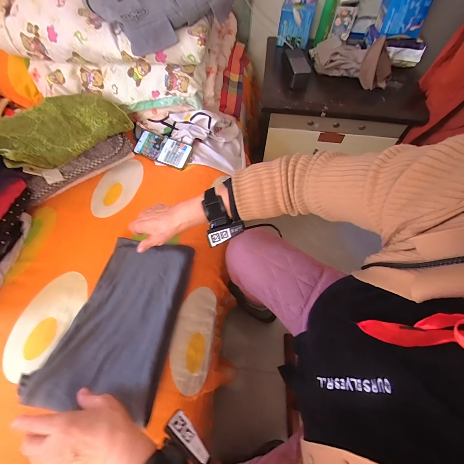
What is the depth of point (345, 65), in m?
0.708
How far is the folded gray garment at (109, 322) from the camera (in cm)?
43.8
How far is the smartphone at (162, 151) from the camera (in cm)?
67.6
